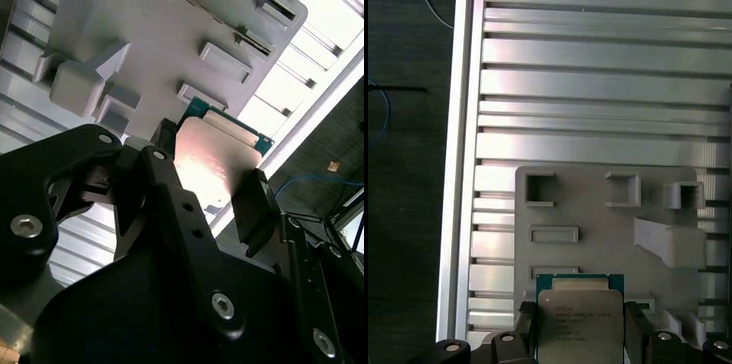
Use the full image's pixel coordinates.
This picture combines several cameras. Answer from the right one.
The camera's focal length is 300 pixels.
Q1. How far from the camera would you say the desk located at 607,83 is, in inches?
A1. About 14.5 inches from the camera.

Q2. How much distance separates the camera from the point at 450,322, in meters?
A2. The depth is 0.362 meters.

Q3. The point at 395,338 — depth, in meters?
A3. About 1.223 meters.

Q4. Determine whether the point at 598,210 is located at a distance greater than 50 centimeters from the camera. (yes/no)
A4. no

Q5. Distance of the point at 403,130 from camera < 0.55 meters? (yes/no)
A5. no

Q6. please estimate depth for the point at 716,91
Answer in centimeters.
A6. 35.8 centimeters or so.

